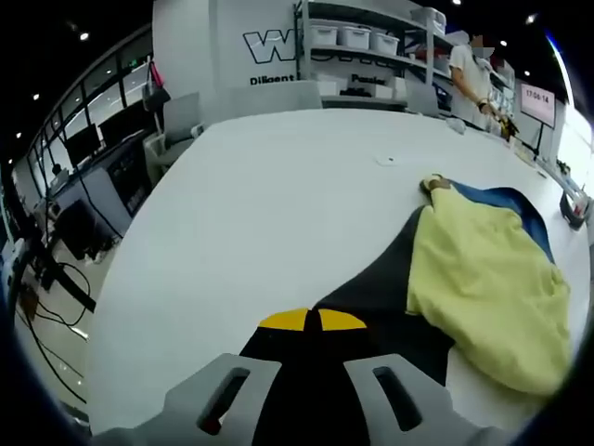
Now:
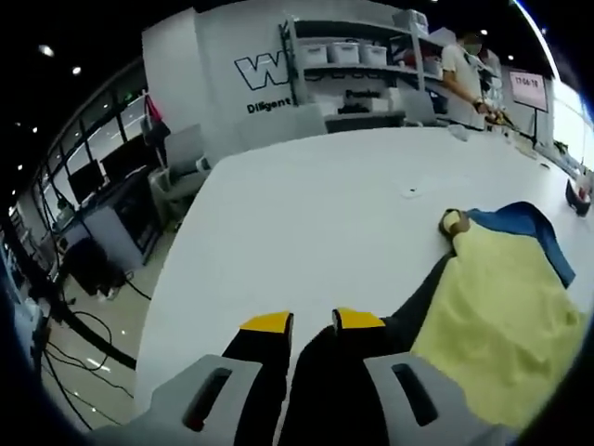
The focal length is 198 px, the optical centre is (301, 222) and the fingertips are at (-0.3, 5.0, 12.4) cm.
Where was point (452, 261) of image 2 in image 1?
[428, 208]
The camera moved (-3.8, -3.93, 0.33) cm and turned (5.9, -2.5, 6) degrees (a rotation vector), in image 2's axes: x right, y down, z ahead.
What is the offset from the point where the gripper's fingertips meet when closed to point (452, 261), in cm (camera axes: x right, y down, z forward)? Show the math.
In image 1: (428, 208)
Lens distortion: too large to triangulate
Depth by eye ≈ 16.6 cm
Right of the camera ≈ 16.5 cm
Down from the camera ≈ 4.2 cm
Offset = (right, down, depth) − fingertips = (16.5, 4.2, 16.6) − (-0.3, 5.0, 12.4) = (16.8, -0.8, 4.2) cm
Between the fingers? no
